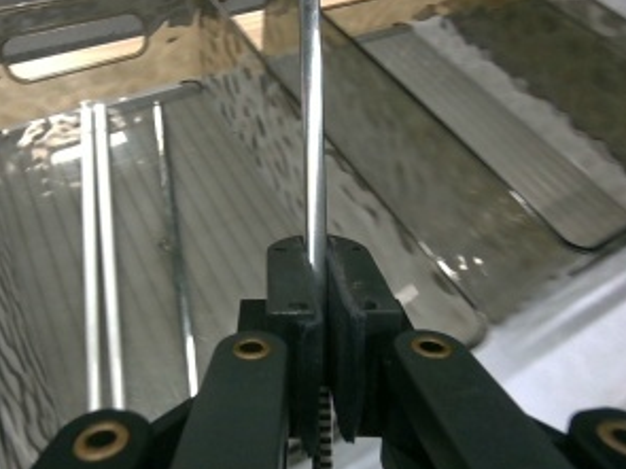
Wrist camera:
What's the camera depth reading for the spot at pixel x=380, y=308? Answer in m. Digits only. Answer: 0.079
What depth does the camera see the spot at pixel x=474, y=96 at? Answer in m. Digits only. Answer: 0.370
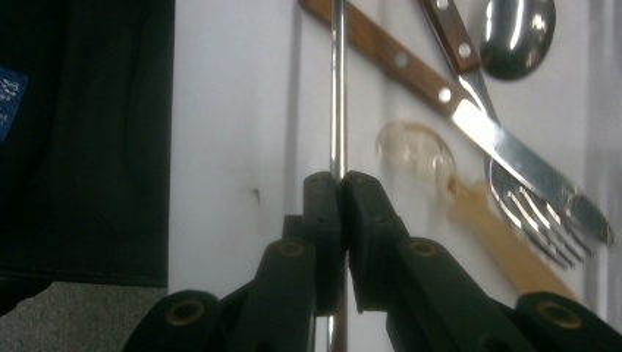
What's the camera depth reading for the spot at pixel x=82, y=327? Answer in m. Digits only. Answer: 0.825
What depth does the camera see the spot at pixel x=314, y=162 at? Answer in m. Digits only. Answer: 0.167
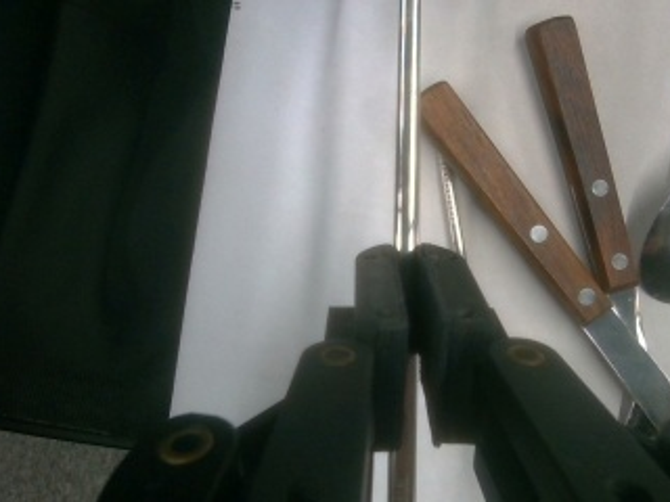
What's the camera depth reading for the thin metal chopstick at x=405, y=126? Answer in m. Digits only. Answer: 0.104
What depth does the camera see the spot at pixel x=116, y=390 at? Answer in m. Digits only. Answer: 0.290
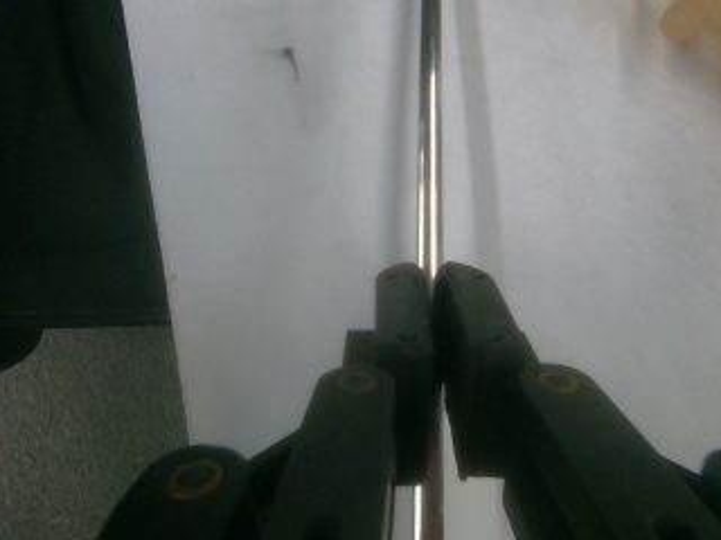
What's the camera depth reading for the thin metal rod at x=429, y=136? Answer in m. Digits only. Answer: 0.134
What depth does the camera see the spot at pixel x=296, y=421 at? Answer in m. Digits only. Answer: 0.153
